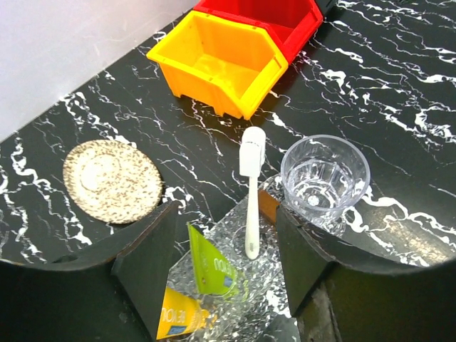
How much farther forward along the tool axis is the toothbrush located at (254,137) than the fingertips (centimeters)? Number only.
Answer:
5.1
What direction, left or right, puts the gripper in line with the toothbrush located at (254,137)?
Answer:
right
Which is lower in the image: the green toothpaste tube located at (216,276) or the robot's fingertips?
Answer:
the green toothpaste tube located at (216,276)
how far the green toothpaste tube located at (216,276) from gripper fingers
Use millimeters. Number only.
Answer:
82
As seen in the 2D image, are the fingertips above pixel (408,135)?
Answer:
no
